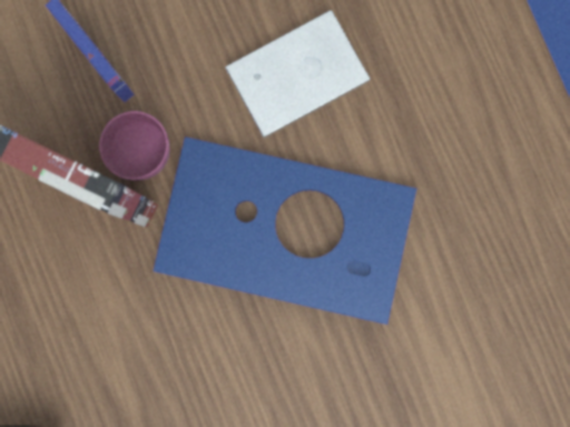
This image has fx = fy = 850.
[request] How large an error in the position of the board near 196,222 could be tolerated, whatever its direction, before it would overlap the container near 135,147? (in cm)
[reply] approximately 0.6 centimetres
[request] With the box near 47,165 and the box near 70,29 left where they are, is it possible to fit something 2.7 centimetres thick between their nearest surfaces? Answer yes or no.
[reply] yes
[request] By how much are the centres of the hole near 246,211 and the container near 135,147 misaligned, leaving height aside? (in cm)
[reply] approximately 6.8 centimetres
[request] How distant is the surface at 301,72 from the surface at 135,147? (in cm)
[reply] approximately 9.9 centimetres
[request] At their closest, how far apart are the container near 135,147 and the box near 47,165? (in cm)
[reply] approximately 0.4 centimetres
